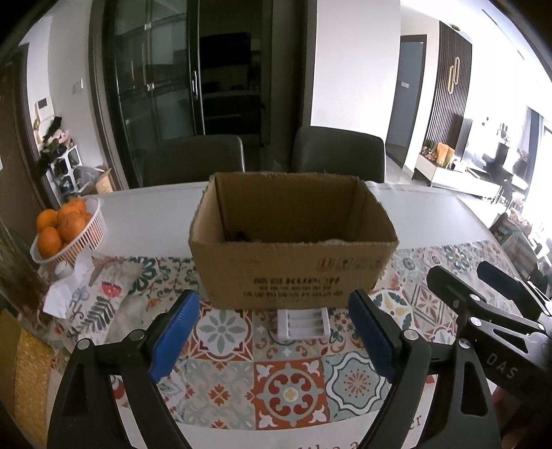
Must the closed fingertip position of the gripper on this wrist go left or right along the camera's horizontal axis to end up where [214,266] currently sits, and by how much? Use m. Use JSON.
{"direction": "left", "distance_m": 0.065}

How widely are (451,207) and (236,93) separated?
210.0 centimetres

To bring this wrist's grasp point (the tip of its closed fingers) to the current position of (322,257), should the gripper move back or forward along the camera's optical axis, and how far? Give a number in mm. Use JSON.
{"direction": "forward", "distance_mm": 86}

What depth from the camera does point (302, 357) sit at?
25.5cm

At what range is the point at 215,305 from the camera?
0.976 feet

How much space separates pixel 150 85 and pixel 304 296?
1624 millimetres

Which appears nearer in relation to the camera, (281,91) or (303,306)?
(303,306)

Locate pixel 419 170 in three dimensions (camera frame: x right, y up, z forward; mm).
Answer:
(1859, 817, 2148)

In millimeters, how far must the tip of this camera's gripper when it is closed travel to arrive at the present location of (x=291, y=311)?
188

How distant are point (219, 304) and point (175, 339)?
0.730 ft

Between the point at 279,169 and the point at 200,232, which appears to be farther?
the point at 279,169

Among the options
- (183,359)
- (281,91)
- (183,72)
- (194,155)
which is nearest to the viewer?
(183,359)

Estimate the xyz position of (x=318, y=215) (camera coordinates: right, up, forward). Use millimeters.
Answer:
(78, 34, 359)

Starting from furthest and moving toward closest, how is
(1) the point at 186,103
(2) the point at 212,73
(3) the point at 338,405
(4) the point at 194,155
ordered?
(2) the point at 212,73 > (1) the point at 186,103 > (4) the point at 194,155 > (3) the point at 338,405

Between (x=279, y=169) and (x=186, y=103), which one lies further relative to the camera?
(x=279, y=169)

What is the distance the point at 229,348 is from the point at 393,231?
262 millimetres

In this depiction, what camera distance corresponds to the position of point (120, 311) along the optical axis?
0.282 m

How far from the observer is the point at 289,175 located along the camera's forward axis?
308 millimetres

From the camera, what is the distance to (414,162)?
226.8cm

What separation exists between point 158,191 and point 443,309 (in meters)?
0.777

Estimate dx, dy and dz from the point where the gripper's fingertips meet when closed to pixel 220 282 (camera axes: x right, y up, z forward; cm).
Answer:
(-6.4, -2.3, 12.0)

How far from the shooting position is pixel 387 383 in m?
0.213

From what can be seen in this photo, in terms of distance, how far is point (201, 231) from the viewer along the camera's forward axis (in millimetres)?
241

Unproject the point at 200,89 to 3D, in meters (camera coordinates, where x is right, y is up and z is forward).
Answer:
(-0.482, 0.965, 1.105)

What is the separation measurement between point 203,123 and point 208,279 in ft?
4.494

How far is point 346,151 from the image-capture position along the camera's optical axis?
736mm

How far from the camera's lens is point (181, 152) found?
0.601m
